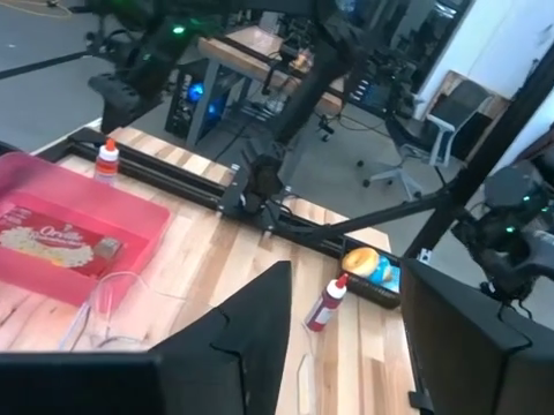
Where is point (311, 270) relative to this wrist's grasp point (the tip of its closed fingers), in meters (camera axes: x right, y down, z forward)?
(0.048, 0.106, 0.642)

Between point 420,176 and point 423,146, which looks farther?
point 420,176

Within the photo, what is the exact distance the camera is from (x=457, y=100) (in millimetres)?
3230

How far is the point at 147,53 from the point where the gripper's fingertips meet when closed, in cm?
50.7

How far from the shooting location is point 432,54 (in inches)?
141.91

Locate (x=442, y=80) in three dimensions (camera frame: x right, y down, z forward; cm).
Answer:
(166.4, -128.3, 360.2)

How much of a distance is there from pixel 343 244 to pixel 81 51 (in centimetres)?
359.4

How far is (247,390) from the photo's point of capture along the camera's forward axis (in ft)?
0.201

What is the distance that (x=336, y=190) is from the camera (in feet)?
9.505

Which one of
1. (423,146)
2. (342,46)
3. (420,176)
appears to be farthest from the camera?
(420,176)

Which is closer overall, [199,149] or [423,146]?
[199,149]

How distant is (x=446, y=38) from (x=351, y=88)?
1.919 m

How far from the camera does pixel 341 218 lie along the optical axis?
36.99 inches

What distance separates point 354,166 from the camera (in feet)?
11.260

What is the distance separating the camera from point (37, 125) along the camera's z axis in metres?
2.386

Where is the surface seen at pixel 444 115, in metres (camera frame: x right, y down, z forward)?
(1.475, -0.806, 3.146)

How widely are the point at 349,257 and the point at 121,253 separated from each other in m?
0.403

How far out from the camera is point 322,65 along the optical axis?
2.091ft

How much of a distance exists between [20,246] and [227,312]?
57.9cm

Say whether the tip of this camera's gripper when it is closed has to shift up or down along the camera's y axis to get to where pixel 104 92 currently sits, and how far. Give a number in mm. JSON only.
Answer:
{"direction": "up", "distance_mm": 167}

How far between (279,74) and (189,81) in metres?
1.019

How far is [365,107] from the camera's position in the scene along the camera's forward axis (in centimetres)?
224.2

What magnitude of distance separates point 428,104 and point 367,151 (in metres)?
0.770

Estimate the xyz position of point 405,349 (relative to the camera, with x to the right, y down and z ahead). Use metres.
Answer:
(0.235, 0.261, 0.658)

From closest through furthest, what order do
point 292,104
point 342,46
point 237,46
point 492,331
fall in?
point 492,331 → point 342,46 → point 292,104 → point 237,46

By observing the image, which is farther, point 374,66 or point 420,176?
point 420,176

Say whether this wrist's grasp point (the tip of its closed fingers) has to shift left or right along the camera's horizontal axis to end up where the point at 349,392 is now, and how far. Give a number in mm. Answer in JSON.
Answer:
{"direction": "right", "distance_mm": 87}
